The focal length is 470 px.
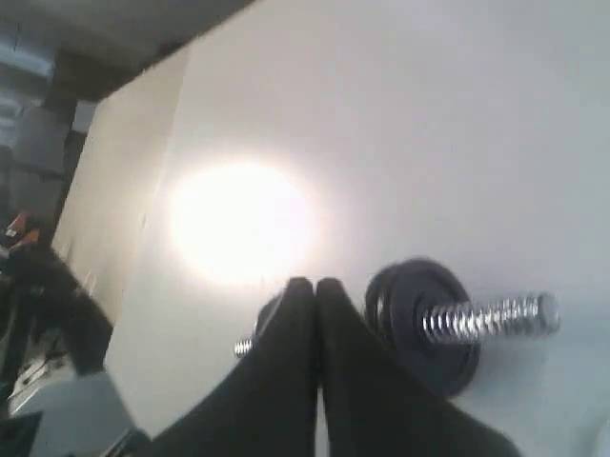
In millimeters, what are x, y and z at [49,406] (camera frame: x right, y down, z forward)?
(-727, 573, 1352)

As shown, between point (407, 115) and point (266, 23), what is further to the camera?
point (266, 23)

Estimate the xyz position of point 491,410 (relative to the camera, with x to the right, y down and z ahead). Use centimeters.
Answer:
(12.7, 14.0, 32.2)

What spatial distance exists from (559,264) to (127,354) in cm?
81.1

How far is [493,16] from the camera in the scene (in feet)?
1.320

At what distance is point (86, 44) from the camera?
296.8 cm

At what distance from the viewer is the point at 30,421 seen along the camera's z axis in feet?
4.371

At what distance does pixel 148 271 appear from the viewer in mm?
947

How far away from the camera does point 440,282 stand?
0.330m

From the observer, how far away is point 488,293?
1.132 feet

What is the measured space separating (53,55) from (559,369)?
11.245 ft

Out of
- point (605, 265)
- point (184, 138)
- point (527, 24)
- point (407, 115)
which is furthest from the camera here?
point (184, 138)

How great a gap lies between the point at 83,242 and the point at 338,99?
1.241 meters

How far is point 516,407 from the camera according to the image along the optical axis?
31.0cm

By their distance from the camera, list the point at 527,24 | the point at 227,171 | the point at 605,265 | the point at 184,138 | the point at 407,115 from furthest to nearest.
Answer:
the point at 184,138 > the point at 227,171 > the point at 407,115 > the point at 527,24 > the point at 605,265

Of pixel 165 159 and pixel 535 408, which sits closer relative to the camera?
pixel 535 408

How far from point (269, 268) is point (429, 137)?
267mm

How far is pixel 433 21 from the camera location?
0.463 metres

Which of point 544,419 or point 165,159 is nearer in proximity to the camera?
point 544,419

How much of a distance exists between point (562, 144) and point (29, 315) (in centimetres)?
144.8

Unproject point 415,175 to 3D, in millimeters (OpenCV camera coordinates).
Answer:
(102, -27, 432)

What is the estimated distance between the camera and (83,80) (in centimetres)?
311.0

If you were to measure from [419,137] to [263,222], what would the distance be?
10.60 inches
